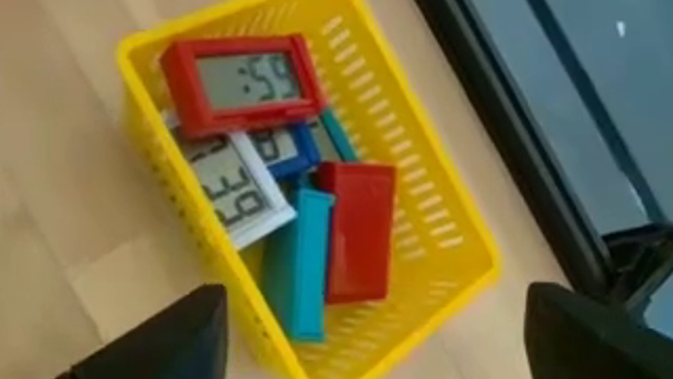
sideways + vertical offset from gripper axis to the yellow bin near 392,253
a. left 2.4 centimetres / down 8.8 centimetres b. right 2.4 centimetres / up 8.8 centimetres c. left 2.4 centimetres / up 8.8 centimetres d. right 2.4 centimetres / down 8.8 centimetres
d.
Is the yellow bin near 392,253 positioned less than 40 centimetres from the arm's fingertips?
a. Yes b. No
a.
